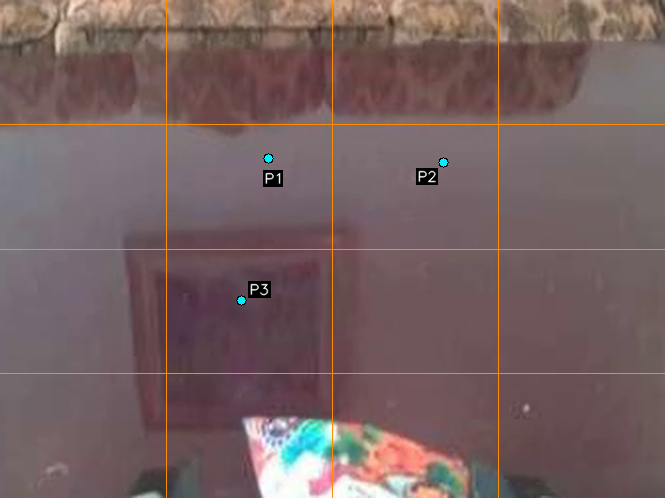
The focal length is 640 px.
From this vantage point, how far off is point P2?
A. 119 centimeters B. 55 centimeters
B. 55 centimeters

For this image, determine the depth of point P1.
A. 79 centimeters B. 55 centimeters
B. 55 centimeters

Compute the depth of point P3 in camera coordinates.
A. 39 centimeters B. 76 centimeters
A. 39 centimeters

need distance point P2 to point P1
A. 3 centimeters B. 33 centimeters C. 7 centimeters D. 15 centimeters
D. 15 centimeters

